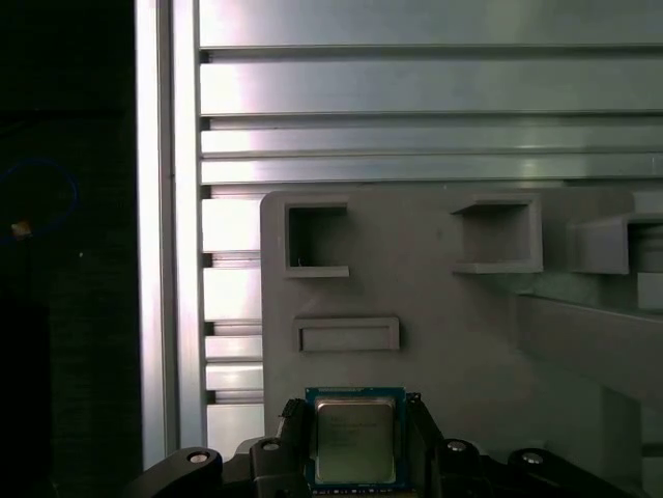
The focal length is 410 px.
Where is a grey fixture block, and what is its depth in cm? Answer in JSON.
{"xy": [500, 223], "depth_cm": 22.4}
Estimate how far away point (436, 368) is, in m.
0.234
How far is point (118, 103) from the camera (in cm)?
108.8
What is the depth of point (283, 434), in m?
0.123
